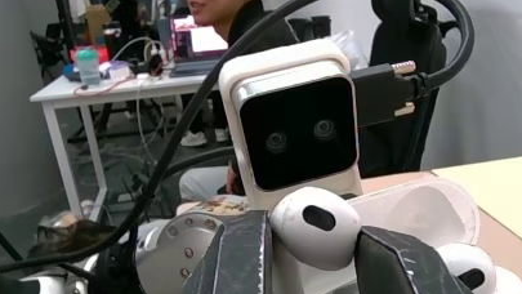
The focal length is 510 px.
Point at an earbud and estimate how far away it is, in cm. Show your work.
Location: (315, 223)
Edge pixels: (288, 195), (351, 259)
Span in the image = √((351 − 288)² + (259 − 195)²) = 90 px
Actual span ≈ 1.8 cm
Distance = focal length × actual span ÷ span in the image = 510 × 1.8 ÷ 90 = 10.2 cm
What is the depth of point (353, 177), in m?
0.19
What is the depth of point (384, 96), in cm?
19.7
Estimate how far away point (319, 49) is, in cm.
17.6
